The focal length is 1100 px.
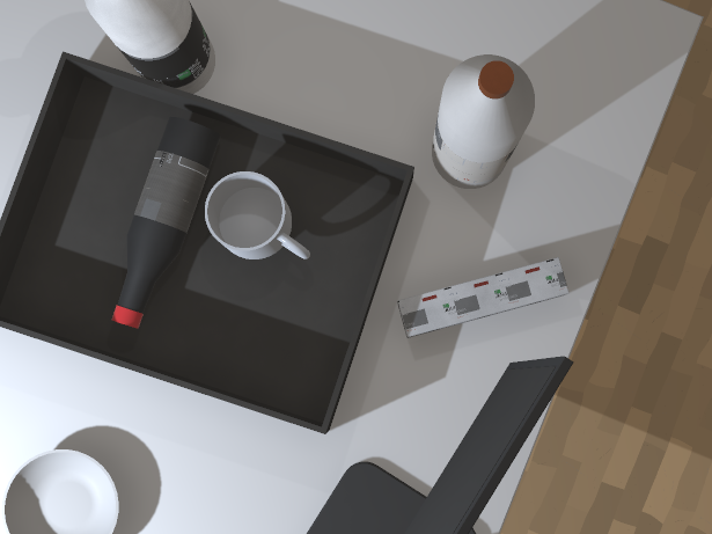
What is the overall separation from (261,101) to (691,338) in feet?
3.426

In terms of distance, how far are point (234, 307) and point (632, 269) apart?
0.972 m

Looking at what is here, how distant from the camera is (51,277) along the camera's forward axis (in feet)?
4.103

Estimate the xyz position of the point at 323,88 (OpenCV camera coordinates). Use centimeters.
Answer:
(-3.7, -20.5, 126.7)

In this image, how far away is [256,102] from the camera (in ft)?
4.159

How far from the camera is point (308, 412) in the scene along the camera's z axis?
1.227 metres

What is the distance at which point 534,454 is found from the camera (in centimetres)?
194.5

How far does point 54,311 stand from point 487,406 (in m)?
0.509

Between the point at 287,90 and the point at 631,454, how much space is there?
3.389 ft

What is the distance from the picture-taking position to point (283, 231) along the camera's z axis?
1.186 metres

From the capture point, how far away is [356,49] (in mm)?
1271

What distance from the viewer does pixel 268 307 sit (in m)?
1.240

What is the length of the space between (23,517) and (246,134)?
48.7 cm

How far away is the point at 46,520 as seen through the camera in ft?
4.011

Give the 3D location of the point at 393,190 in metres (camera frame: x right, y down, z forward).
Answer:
(0.042, -0.087, 1.250)

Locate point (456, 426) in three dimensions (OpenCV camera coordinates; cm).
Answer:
(11.3, 17.9, 122.4)

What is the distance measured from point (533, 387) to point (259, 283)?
491mm

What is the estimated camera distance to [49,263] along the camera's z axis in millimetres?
1252
